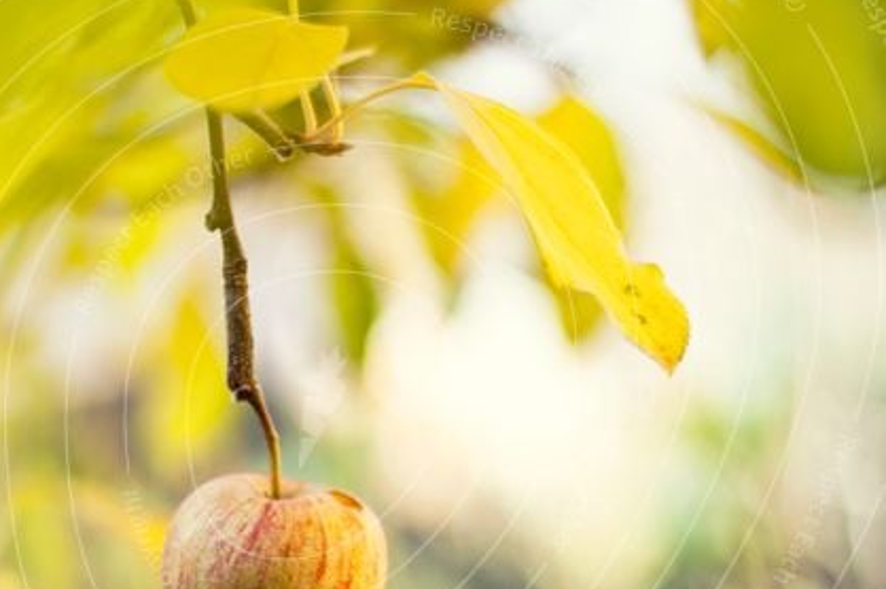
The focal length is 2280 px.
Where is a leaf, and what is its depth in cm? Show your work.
Position in the image: (573, 223)
Edge pixels: (422, 75), (681, 357)
Size in the image = sqrt((681 - 422)^2 + (357 - 75)^2) = 383 px
Actual size ≈ 9.0 cm
Depth = focal length * actual size / size in the image = 2280 * 9.0 / 383 = 53.6 cm
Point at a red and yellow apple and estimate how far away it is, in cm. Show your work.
Position in the image: (274, 573)
Edge pixels: (164, 562), (382, 583)
Size in the image = sqrt((382 - 164)^2 + (583 - 562)^2) = 219 px
Actual size ≈ 5.6 cm
Depth = focal length * actual size / size in the image = 2280 * 5.6 / 219 = 58.3 cm
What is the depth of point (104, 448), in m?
0.759
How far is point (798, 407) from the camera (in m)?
0.741
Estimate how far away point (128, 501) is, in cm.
76.6
